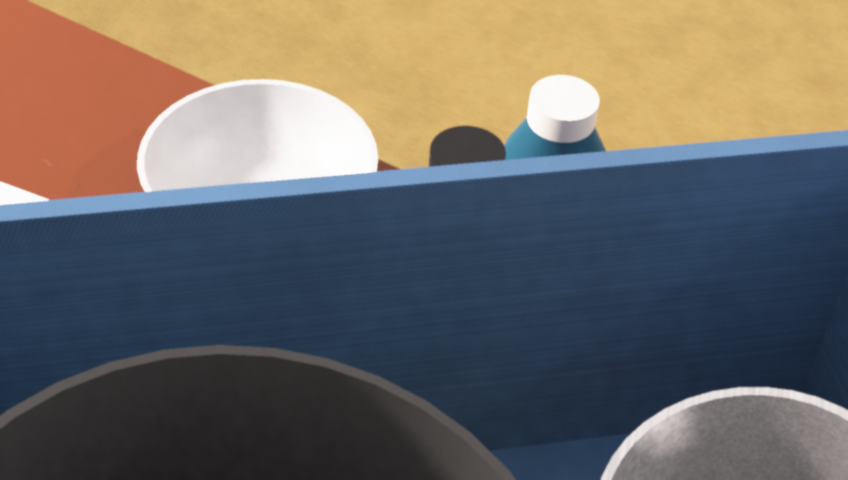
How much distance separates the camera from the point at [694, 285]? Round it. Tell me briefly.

Approximately 57 centimetres.

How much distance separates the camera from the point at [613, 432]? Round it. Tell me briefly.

Approximately 64 centimetres.

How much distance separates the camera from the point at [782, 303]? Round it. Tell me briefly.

Approximately 59 centimetres.

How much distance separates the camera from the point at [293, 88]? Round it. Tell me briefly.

Approximately 75 centimetres.

